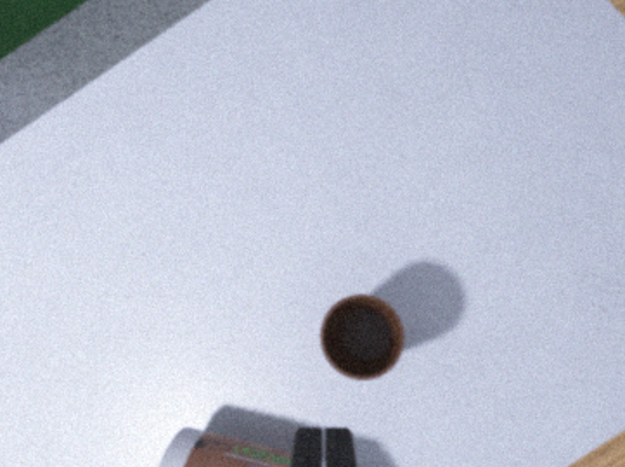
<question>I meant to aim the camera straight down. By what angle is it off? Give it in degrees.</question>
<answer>13</answer>
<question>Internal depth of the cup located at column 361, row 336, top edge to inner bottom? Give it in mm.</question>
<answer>58</answer>
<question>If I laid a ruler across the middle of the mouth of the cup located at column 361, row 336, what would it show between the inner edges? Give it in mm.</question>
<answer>45</answer>
